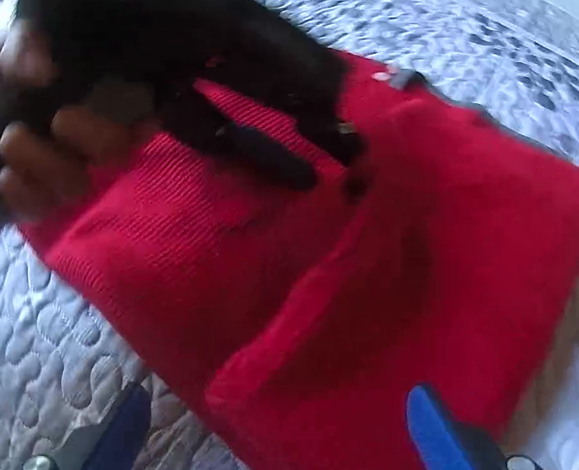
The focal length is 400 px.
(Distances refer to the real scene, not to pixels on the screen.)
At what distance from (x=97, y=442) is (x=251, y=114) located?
9.24 inches

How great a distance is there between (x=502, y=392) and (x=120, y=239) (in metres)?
0.23

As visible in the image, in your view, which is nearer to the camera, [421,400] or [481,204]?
[421,400]

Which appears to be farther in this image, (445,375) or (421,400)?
(445,375)

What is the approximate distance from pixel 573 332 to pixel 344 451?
15.4 cm

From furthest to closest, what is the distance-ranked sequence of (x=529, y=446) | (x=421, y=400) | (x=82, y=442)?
(x=529, y=446), (x=421, y=400), (x=82, y=442)

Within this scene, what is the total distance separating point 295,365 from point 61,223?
179 mm

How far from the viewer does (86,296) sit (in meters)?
0.20

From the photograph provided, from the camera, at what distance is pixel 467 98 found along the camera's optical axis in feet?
1.02

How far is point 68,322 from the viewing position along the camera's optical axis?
0.20 meters

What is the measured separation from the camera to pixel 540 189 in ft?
0.75

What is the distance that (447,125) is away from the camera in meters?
0.27

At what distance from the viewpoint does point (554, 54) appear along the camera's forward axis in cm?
35.9

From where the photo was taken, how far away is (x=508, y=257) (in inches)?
8.06

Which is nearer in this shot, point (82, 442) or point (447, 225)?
point (82, 442)

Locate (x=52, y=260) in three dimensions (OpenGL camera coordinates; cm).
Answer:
(-14.8, -1.2, -21.5)

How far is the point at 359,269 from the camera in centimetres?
20.1

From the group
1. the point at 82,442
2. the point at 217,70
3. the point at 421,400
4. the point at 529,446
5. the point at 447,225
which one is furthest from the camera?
the point at 447,225

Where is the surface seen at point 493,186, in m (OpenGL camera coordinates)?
(0.132, 0.035, -0.232)

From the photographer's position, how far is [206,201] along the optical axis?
0.23m

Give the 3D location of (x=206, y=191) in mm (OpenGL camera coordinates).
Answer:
(-50, 27, -235)

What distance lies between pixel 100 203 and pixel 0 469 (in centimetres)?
19.1

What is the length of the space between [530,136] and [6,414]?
0.44m
